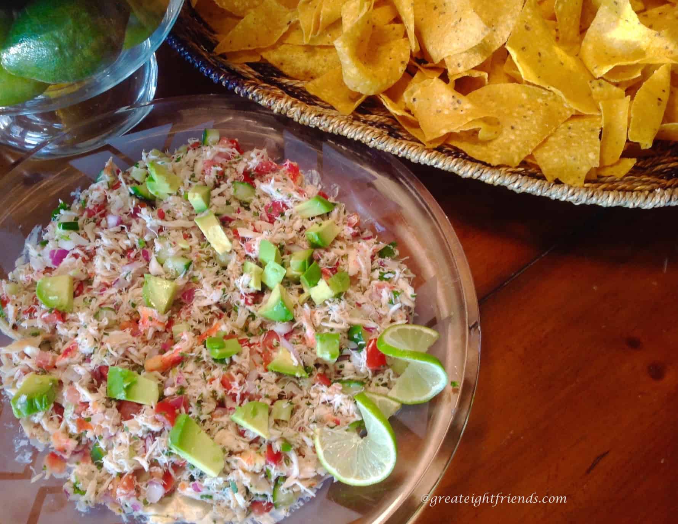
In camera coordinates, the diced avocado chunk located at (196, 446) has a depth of 38 cm.
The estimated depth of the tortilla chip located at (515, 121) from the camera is 43 cm.
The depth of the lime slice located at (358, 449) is 39 cm.
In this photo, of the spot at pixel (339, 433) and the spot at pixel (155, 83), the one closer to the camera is the spot at pixel (339, 433).
